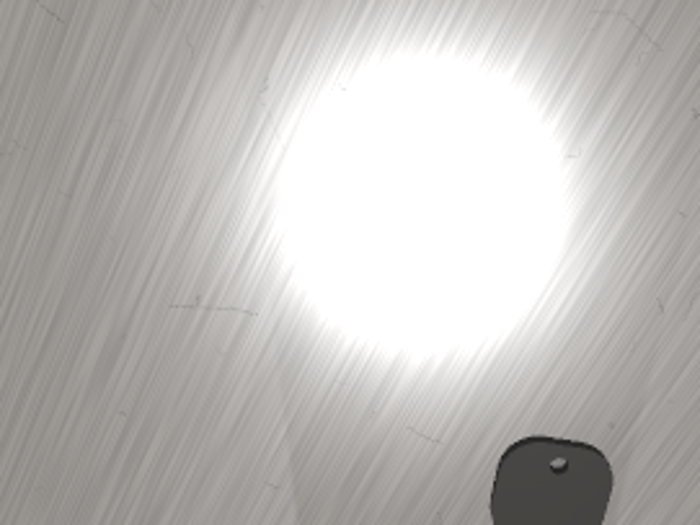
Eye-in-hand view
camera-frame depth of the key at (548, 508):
190 millimetres
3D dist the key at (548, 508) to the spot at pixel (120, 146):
118 millimetres
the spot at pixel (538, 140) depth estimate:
174 millimetres
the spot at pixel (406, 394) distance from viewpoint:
189 millimetres
